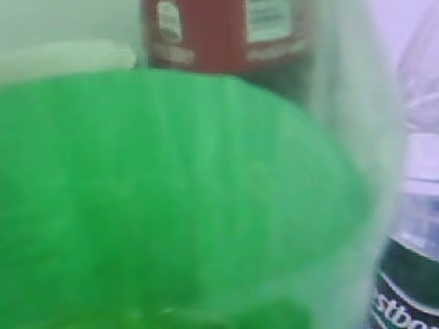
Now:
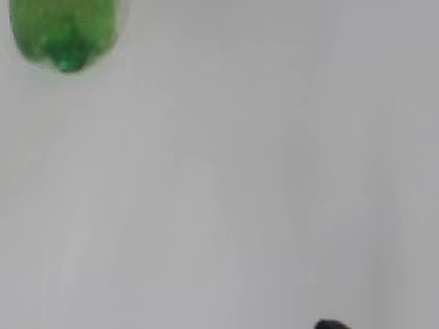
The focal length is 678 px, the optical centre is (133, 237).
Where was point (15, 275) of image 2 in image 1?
out of view
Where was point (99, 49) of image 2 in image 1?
out of view
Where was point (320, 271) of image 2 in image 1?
out of view
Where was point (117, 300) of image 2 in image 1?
out of view
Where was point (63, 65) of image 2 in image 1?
out of view
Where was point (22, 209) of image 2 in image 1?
out of view
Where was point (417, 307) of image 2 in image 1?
out of view
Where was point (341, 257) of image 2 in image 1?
out of view
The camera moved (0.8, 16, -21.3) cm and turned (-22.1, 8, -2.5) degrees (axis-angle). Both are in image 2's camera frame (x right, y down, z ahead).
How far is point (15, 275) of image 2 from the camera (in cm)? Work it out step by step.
Same point in image 1: out of view, so can't triangulate
Depth by eye ≈ 31.3 cm
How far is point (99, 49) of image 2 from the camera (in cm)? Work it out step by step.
Same point in image 1: out of view, so can't triangulate
Depth by eye ≈ 38.6 cm
